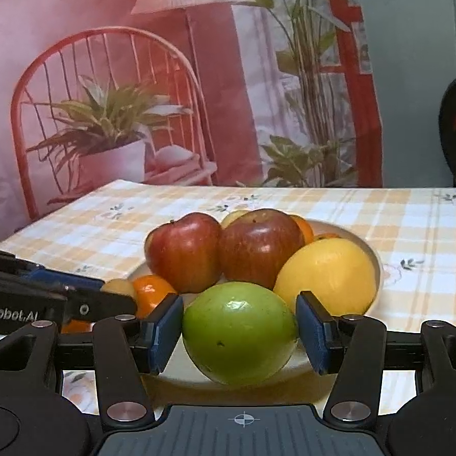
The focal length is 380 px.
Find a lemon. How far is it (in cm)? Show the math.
Pixel: (334, 269)
Opposite edges: (280, 270), (376, 281)
Span in pixels = sqrt((376 - 280)^2 + (281 - 270)^2) = 97 px
Real span: about 5.8 cm
Distance = focal length * real span / span in pixels = 380 * 5.8 / 97 = 22.7 cm
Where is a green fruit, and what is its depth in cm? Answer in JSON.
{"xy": [238, 327], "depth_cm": 12.3}
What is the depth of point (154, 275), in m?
0.287
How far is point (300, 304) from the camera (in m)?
0.129
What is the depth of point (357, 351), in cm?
7.9
